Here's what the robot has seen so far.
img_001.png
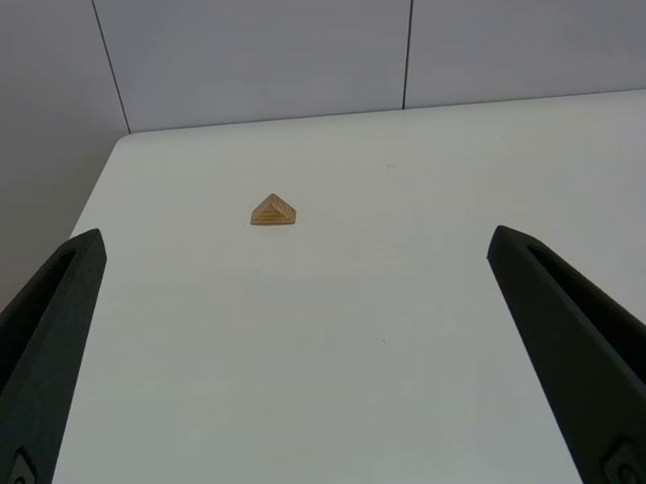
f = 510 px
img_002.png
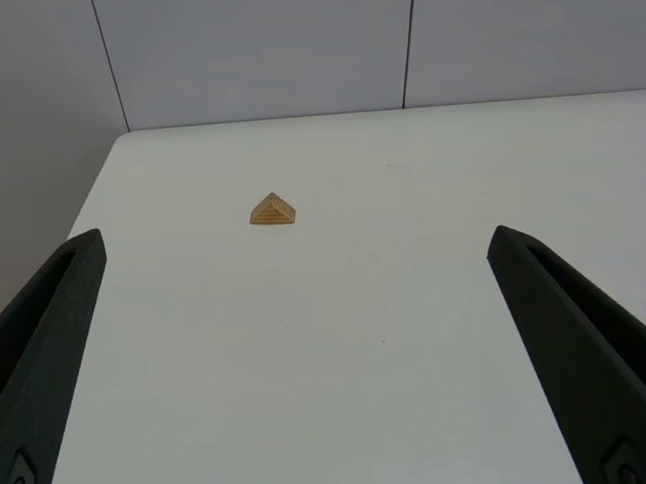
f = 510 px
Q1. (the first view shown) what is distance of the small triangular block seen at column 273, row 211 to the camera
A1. Approximately 537 millimetres.

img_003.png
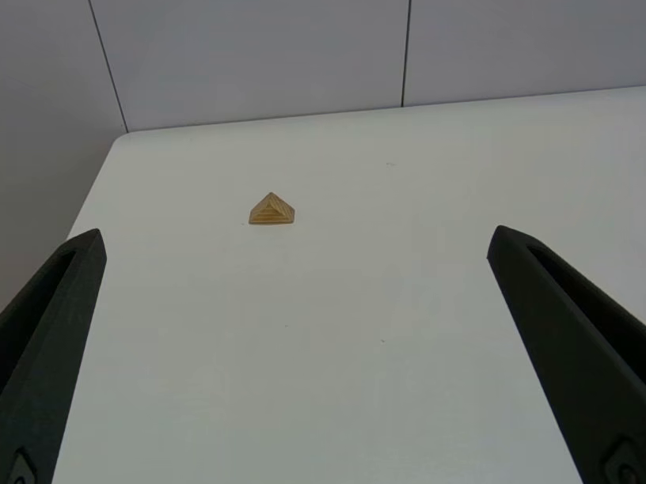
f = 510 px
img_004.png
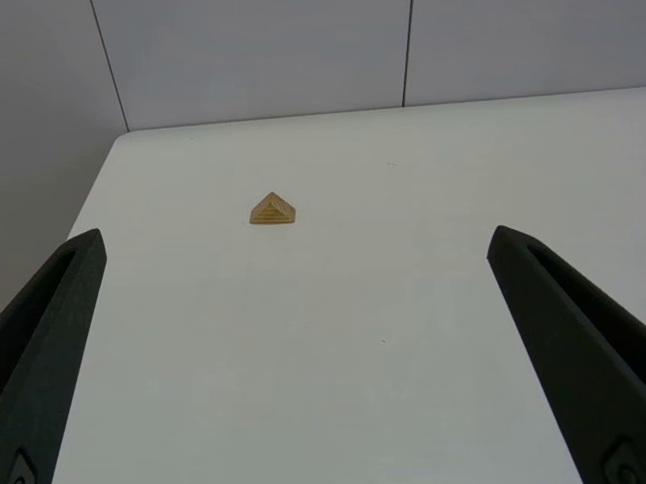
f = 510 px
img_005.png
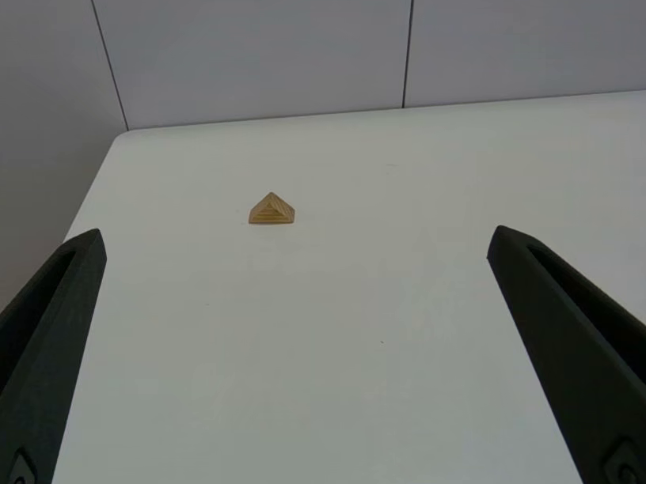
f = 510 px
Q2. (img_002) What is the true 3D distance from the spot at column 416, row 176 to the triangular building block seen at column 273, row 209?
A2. Approximately 179 millimetres.

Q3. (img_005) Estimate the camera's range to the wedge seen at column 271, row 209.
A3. Approximately 536 millimetres.

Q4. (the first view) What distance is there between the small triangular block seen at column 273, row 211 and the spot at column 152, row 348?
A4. Approximately 198 millimetres.

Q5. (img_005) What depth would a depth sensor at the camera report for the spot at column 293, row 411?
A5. Approximately 362 millimetres.

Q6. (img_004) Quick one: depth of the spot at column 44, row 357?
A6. Approximately 76 millimetres.

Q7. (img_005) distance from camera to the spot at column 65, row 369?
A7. Approximately 86 millimetres.

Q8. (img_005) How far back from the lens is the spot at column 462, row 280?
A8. Approximately 472 millimetres.

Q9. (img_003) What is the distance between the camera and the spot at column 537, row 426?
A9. Approximately 356 millimetres.

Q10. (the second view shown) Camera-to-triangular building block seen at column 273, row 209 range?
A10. Approximately 536 millimetres.

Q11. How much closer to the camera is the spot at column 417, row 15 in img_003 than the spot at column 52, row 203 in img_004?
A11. 126 millimetres.

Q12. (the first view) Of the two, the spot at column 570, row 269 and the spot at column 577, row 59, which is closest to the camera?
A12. The spot at column 570, row 269.

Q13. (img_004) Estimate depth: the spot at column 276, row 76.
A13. Approximately 704 millimetres.

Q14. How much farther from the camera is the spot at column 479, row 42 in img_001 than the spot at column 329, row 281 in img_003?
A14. 236 millimetres.

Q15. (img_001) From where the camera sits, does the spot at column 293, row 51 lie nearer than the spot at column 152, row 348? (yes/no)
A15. No.

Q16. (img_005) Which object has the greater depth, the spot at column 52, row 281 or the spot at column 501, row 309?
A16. The spot at column 501, row 309.

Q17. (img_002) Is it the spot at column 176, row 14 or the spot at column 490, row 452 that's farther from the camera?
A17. The spot at column 176, row 14.

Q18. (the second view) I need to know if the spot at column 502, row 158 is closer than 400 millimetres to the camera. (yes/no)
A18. No.

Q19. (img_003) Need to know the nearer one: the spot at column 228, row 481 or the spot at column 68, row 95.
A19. The spot at column 228, row 481.

